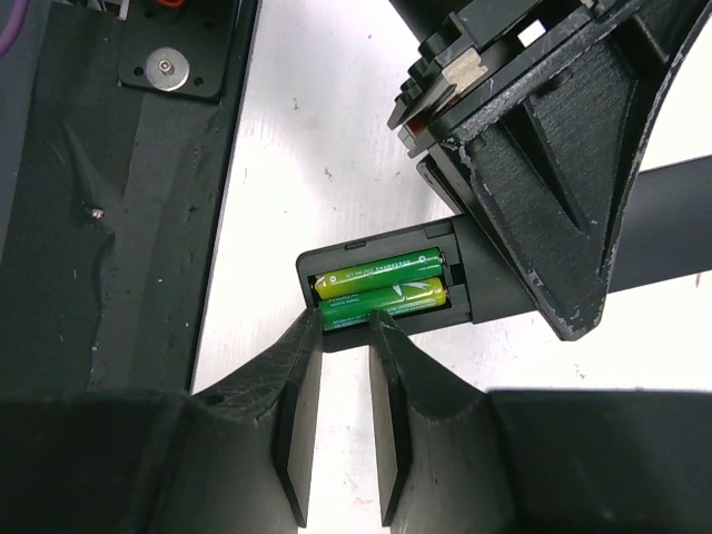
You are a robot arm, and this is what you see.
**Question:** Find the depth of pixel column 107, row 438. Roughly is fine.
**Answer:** 3 cm

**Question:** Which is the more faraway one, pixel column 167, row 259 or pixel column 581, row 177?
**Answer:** pixel column 167, row 259

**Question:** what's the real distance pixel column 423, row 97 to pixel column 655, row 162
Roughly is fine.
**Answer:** 28 cm

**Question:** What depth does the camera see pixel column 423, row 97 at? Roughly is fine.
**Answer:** 12 cm

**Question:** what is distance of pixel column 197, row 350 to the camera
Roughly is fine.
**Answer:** 30 cm

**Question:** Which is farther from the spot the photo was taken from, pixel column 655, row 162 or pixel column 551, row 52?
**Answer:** pixel column 655, row 162

